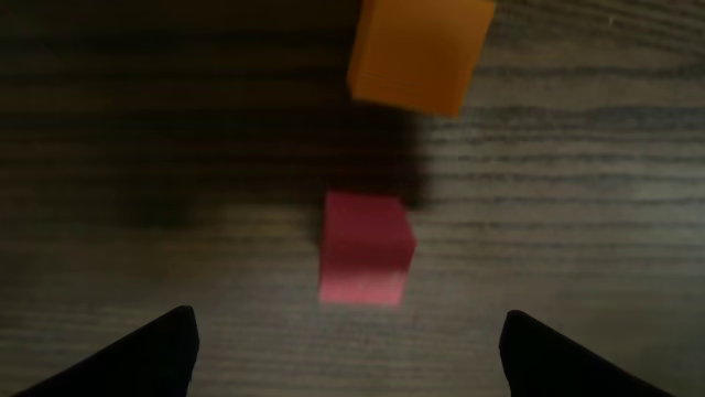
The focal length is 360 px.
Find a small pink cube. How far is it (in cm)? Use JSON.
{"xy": [367, 248], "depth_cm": 9.9}
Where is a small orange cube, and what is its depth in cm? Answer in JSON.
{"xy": [419, 50], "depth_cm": 7.8}
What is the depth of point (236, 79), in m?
0.104
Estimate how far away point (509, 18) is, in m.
0.101
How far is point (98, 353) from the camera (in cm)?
7.0
